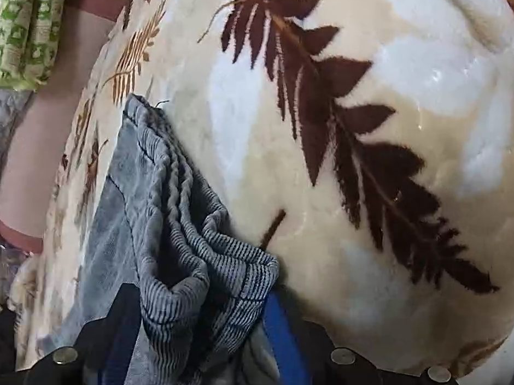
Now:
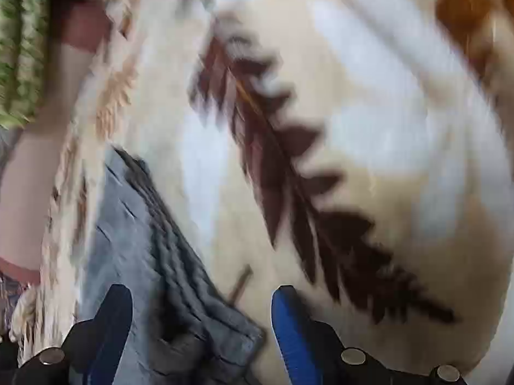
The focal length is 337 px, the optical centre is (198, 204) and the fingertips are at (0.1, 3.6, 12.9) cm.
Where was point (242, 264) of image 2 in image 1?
[275, 205]
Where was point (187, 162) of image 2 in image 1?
[216, 103]
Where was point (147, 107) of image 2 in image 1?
[169, 60]
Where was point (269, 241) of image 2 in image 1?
[309, 178]
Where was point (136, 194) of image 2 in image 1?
[156, 136]
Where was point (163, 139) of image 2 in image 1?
[188, 85]
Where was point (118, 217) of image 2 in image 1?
[134, 165]
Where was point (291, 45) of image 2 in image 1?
out of view
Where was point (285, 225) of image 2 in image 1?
[328, 160]
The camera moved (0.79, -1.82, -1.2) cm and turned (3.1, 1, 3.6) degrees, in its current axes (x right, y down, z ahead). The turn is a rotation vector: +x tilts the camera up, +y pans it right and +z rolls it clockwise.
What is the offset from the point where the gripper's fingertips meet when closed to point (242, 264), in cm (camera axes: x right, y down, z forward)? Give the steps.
Match in image 1: (275, 205)
Lens distortion: small
Corrected for the turn = (275, 205) rotated by (-3.1, -1, -3.6) degrees = (269, 219)
Disparity in y = 219 - 264 = -45 px
Pixels from centre = 219 - 204 = 15 px
Depth = (focal length · move down - pixels from centre · move ahead) / disparity = (337 · (-1.82) - 15 · (-1.2)) / (-45) = (-613.34 - (-18)) / (-45) = -595.34 / (-45) = 13.2 cm
Right of the camera = (x - centre x) · depth / focal length = (242 - 198) · 13.2 / 337 = 1.7 cm
Down from the camera = (y - centre y) · depth / focal length = (264 - 204) · 13.2 / 337 = 2.4 cm
Offset = (right, down, depth) - fingertips = (1.7, 2.4, 13.2) - (0.1, 3.6, 12.9) = (1.6, -1.2, 0.3) cm
If I closed now, would that point be between the fingertips? maybe
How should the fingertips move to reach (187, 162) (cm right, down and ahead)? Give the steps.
Match in image 1: (216, 103)
Lens distortion: too large to triangulate
Depth by eye ≈ 16.8 cm
Right of the camera = (x - centre x) · depth / focal length = (187 - 198) · 16.8 / 337 = -0.5 cm
Down from the camera = (y - centre y) · depth / focal length = (162 - 204) · 16.8 / 337 = -2.1 cm
Offset = (right, down, depth) - fingertips = (-0.5, -2.1, 16.8) - (0.1, 3.6, 12.9) = (-0.6, -5.7, 3.9) cm
If I closed now, would that point be between the fingertips? no
